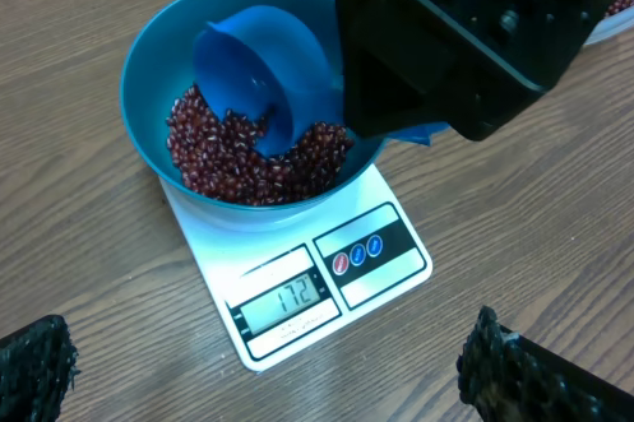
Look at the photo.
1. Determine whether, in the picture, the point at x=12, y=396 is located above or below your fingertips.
below
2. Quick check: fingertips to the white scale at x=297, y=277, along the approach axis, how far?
6.4 inches
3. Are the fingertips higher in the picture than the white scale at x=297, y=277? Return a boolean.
false
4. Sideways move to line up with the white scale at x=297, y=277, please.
right: 0.6 inches
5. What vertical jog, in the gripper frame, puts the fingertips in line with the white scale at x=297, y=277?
down: 4.2 inches
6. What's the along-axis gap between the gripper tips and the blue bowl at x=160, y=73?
8.6 inches
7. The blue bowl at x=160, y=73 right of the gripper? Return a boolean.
false
